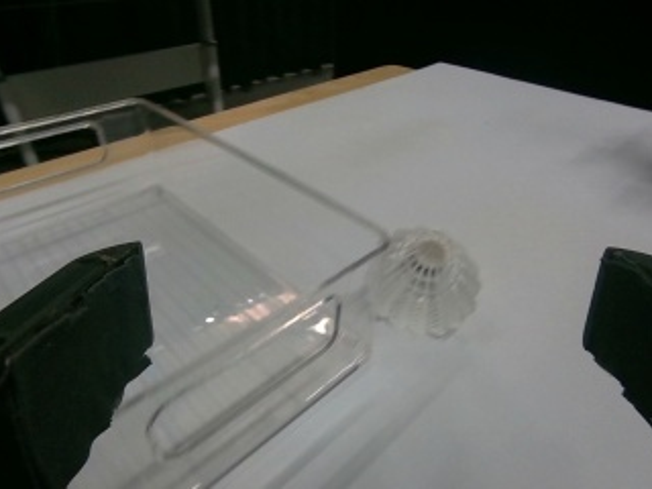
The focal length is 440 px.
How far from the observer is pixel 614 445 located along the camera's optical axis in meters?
0.21

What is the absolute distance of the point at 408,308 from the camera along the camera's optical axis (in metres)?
0.27

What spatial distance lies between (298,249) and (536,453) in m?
0.19

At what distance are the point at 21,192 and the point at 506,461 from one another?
403mm

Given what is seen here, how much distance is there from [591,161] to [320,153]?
27.3 centimetres

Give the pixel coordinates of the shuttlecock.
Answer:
[424,280]

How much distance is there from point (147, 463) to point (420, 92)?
55.0cm

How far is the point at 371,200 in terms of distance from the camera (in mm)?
374

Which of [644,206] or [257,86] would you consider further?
[257,86]

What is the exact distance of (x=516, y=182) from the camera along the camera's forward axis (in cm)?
40.7

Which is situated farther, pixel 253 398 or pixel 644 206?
pixel 644 206

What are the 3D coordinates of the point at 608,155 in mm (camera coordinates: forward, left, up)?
(455, -292, 92)

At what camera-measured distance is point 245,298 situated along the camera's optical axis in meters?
0.28

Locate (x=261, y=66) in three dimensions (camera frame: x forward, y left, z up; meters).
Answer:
(2.389, 0.347, 0.965)

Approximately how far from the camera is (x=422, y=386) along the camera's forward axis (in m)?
0.23

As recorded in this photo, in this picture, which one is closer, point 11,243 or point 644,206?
point 11,243

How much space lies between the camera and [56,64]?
149.5cm

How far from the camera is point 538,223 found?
1.162 feet
